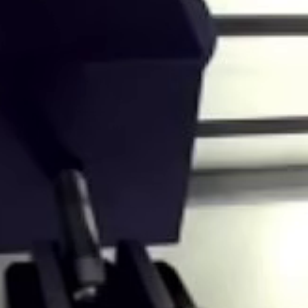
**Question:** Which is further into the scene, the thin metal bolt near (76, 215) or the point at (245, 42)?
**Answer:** My answer is the point at (245, 42).

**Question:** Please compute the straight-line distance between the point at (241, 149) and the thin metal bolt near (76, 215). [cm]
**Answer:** It's about 13.8 cm.

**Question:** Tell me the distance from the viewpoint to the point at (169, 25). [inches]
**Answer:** Its depth is about 7.8 in.

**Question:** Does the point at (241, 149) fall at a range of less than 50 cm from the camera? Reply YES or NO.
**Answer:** YES.

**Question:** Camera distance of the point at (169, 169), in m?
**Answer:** Depth: 0.213 m.

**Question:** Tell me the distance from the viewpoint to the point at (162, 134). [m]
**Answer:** Around 0.204 m.

